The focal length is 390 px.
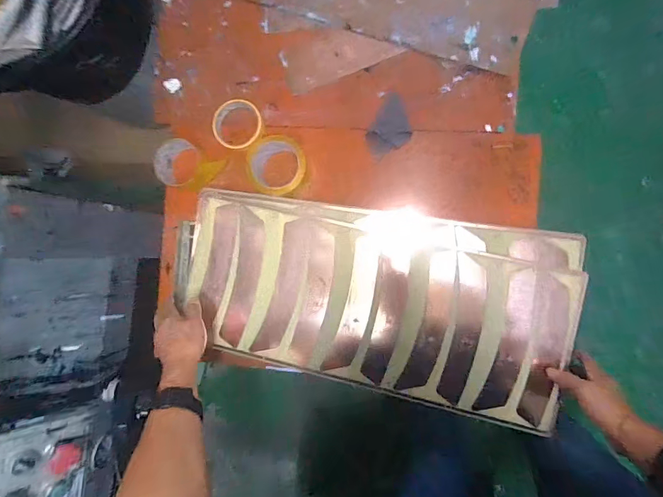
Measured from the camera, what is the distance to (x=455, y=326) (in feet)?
1.991

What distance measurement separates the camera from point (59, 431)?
0.566 meters

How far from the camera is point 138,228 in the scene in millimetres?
652

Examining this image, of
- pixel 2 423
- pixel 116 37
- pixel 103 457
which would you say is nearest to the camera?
pixel 2 423

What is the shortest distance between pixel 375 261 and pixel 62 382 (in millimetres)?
497

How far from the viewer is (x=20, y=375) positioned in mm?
518

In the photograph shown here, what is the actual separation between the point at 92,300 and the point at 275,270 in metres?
0.278

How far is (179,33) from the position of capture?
0.725m

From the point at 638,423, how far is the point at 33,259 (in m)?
0.779

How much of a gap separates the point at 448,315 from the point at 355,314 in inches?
5.80

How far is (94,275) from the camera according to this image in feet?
1.903

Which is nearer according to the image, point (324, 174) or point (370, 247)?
point (370, 247)

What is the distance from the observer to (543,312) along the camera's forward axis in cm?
60.1

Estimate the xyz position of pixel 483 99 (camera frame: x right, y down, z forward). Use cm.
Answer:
(25.5, -25.0, 65.0)

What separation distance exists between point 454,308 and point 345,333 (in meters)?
0.178

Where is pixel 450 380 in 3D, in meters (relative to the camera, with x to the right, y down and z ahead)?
(0.188, 0.208, 0.611)

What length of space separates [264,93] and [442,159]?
34.1cm

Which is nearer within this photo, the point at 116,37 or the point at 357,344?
the point at 357,344

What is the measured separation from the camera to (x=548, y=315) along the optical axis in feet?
1.964

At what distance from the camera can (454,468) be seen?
0.619m

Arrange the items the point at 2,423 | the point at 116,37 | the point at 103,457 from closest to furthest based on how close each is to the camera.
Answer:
the point at 2,423 < the point at 103,457 < the point at 116,37

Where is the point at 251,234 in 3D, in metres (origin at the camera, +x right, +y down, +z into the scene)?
(-0.135, -0.023, 0.654)

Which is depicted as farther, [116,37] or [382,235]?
[116,37]
